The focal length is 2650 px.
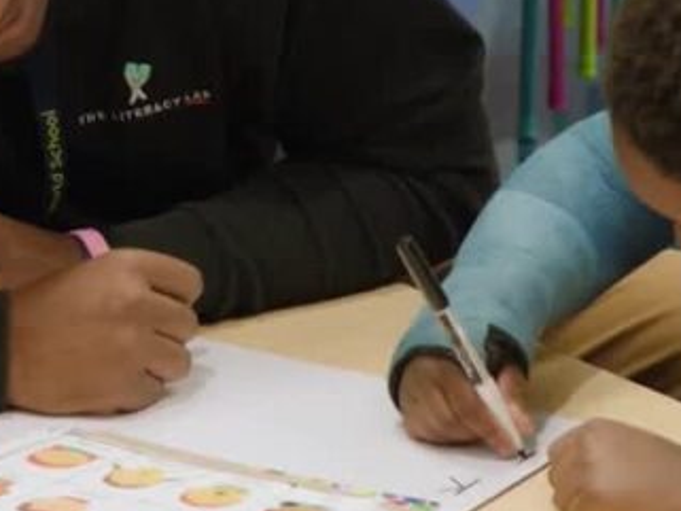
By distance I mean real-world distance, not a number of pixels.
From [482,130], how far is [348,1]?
0.43 ft

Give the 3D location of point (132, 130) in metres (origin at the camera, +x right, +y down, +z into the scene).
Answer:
(-0.14, -0.08, 1.73)

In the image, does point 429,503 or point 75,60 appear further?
point 75,60

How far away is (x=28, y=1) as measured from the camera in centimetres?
156

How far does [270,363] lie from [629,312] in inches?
10.4

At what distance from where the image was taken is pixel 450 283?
5.11ft

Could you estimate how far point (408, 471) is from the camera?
4.63 ft

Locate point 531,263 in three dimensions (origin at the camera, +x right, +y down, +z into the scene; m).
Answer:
(0.11, 0.00, 1.56)

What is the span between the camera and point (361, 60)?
174cm

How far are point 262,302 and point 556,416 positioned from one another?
0.81ft

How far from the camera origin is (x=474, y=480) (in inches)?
55.2

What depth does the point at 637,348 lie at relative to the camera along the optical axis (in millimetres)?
1702

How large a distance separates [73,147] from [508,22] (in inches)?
104

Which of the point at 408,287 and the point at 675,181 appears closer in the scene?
the point at 675,181

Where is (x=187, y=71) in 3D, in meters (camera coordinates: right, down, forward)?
(-0.10, -0.12, 1.73)

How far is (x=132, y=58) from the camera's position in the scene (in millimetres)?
1706

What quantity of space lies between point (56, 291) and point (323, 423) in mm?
173

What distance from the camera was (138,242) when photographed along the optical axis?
1651 mm

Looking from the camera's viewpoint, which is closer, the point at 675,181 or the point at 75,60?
the point at 675,181

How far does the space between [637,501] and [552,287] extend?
0.86 ft

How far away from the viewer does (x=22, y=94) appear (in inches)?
66.5
